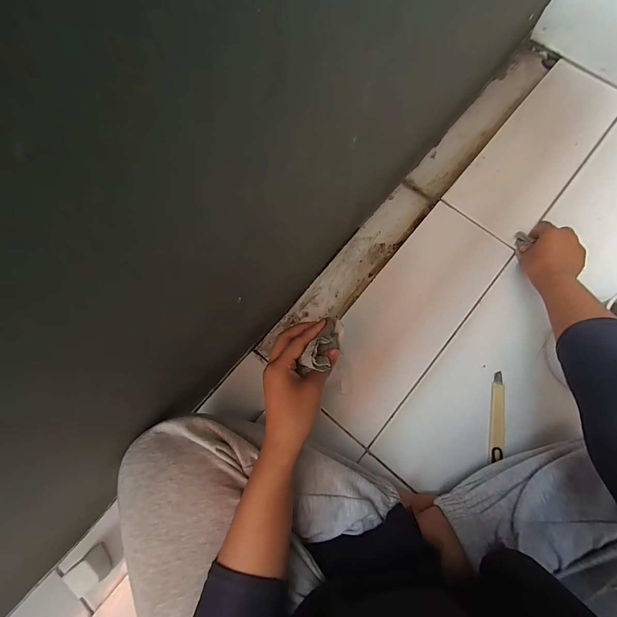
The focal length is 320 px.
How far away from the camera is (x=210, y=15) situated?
25.85 inches

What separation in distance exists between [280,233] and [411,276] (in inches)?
8.60

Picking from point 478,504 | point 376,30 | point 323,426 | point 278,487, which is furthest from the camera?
point 376,30

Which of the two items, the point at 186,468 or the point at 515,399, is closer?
the point at 186,468

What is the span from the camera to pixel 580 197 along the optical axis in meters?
0.545

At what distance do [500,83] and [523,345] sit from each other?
1.705 ft

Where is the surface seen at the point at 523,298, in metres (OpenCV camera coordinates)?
(0.338, -0.016, 0.503)

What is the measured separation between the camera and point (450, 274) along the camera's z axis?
1.694ft

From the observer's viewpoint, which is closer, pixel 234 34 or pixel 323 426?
pixel 323 426

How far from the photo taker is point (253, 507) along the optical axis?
292 millimetres

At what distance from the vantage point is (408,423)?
472mm

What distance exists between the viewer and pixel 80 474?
0.433m

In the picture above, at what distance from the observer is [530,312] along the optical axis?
0.495 metres

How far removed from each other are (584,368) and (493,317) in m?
0.199

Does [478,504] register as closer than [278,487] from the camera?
No

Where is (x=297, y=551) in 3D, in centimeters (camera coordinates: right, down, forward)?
(-1.1, 25.2, 33.3)

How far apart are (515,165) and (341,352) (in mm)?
453

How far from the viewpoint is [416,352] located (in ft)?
1.624

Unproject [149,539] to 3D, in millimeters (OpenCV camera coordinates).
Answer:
(-154, 224, 310)

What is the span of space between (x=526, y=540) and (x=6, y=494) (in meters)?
0.531

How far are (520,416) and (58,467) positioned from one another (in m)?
0.616

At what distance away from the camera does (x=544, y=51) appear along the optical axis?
62.5 centimetres

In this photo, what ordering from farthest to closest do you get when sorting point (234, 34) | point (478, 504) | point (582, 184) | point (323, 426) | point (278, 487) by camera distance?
point (234, 34) > point (582, 184) > point (323, 426) > point (478, 504) > point (278, 487)
